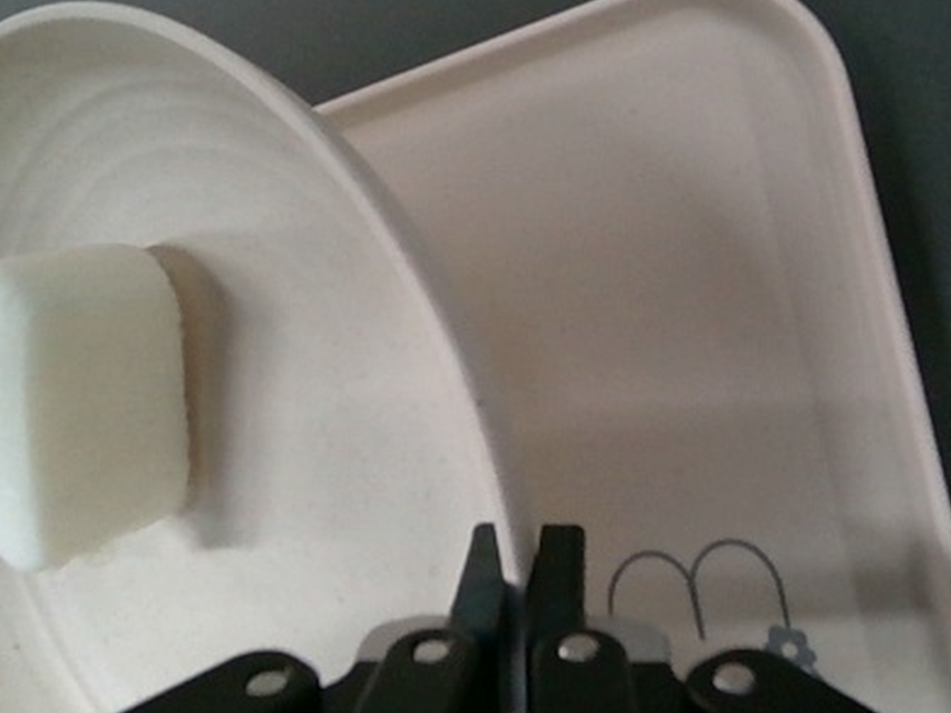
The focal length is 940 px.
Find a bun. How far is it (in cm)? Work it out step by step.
Pixel: (62, 402)
Edge pixels: (47, 251), (81, 554)
Size in pixels = √((81 - 47)² + (554 - 251)²) = 305 px
Actual size ≈ 6.4 cm
Distance = focal length × actual size / size in pixels = 940 × 6.4 / 305 = 19.7 cm
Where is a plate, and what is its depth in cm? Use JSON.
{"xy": [349, 407], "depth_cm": 19.4}
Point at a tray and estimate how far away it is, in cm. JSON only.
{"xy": [713, 310], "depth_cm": 20.8}
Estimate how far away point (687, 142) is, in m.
0.211
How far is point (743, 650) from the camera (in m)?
0.116
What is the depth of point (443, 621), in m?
0.131
